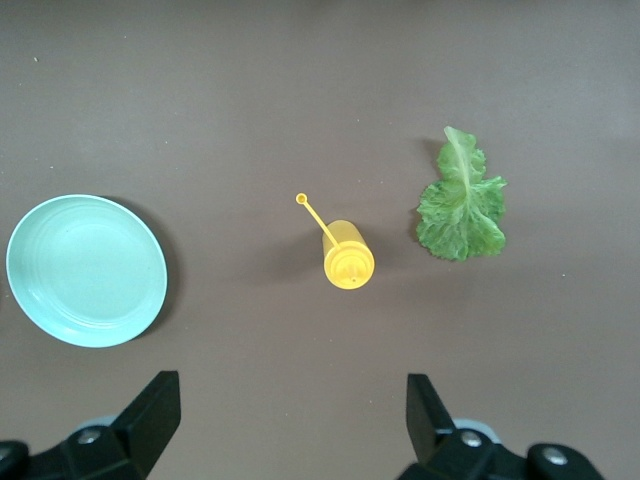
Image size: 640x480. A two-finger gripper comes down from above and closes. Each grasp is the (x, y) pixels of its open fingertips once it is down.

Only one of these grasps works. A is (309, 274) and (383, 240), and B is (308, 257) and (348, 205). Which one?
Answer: A

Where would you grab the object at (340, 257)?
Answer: [[321, 280], [367, 231]]

